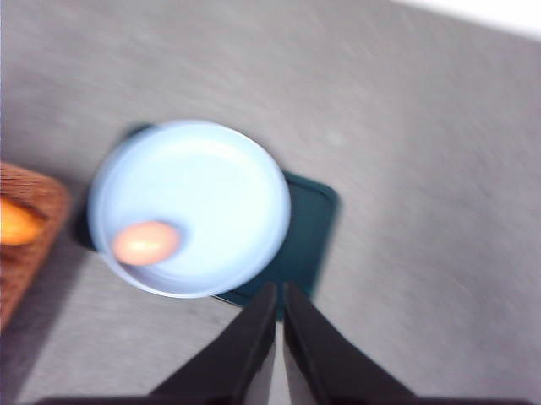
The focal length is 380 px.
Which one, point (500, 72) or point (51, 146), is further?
point (500, 72)

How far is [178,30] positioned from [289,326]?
0.533 metres

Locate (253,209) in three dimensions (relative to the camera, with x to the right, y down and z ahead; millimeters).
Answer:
(-28, 9, 425)

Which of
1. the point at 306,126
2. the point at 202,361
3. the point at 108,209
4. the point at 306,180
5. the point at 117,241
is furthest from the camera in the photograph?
the point at 306,126

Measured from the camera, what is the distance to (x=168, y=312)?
0.389 m

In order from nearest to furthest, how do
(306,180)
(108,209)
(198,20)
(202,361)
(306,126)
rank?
(202,361)
(108,209)
(306,180)
(306,126)
(198,20)

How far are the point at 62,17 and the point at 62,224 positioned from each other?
1.015 ft

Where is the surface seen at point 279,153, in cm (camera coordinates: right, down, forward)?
(0.2, -6.0, 47.0)

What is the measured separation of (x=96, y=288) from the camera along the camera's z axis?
15.47 inches

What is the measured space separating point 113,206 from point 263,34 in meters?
0.317

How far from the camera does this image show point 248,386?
0.227ft

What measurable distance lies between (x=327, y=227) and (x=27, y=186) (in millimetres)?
308

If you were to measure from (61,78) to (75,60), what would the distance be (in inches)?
1.31

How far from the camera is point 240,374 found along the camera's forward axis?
71mm

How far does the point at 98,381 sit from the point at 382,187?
1.188 feet

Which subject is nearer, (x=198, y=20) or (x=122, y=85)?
(x=122, y=85)

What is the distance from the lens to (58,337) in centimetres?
37.3

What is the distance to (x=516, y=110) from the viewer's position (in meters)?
0.521

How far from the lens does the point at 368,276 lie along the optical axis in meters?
0.418

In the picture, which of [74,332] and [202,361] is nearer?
[202,361]

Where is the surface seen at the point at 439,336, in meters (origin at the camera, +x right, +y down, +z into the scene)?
(0.167, 0.140, 0.398)

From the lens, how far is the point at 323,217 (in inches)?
17.12

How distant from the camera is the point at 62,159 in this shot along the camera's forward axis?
44.6cm
